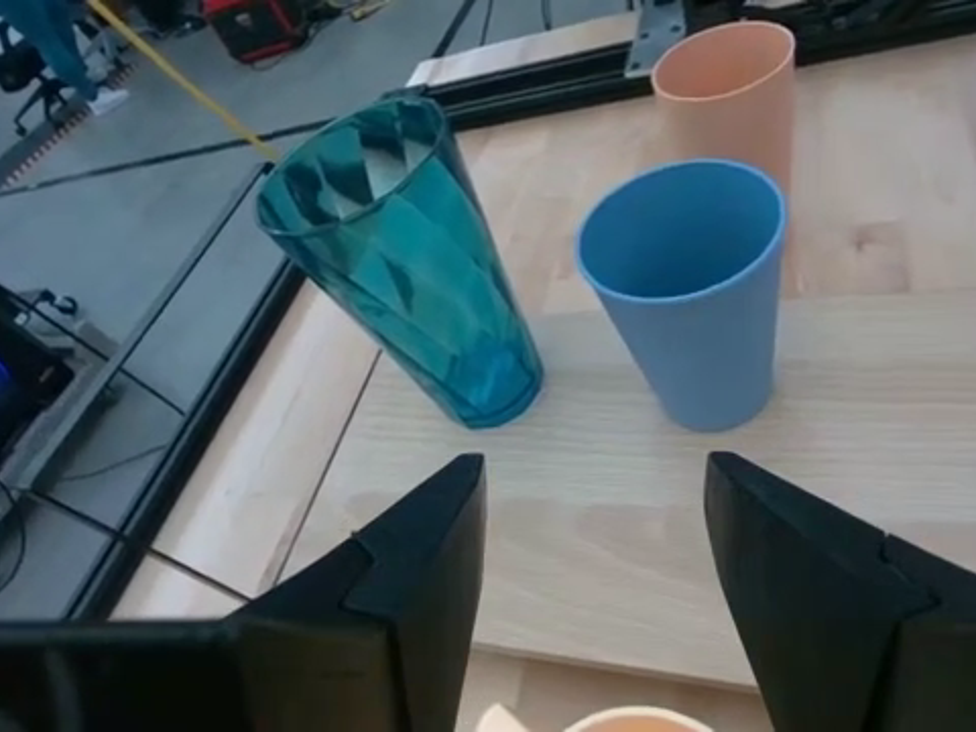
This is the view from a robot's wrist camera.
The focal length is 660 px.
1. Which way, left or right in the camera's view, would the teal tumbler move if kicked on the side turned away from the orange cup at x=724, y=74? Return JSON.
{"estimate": "right"}
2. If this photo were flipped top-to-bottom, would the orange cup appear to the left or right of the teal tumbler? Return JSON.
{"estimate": "right"}
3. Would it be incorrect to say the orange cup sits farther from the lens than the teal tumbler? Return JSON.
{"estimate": "no"}
